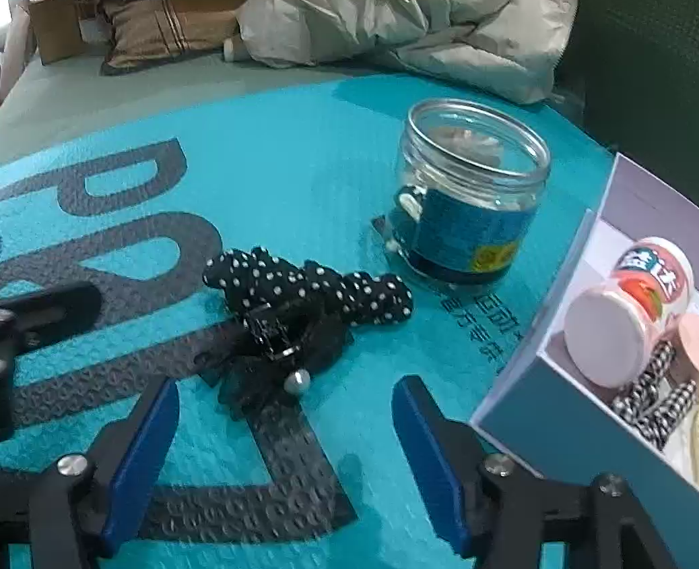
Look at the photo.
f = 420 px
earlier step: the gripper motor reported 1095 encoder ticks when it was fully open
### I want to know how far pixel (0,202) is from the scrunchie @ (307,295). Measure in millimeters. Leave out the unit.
268

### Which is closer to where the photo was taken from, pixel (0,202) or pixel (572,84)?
pixel (0,202)

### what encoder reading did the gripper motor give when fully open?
it reported 1095 encoder ticks.

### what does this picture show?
a gripper reaching toward a dark hair accessory on a teal mat, near an open jar and a box of small items.

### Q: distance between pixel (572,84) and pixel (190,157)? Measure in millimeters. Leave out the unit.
451

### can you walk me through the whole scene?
a black polka dot hair accessory lies on a teal mat with big dark lettering, with a clear jar behind it. on the right is an open box holding a pinkish-white bottle and some checkered fabric. a cushion and a pale crumpled bag or cloth sit in the background, and the gripper fingers show at the bottom.

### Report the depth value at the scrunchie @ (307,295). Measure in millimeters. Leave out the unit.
178

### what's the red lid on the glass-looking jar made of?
there's no lid, the jar is open

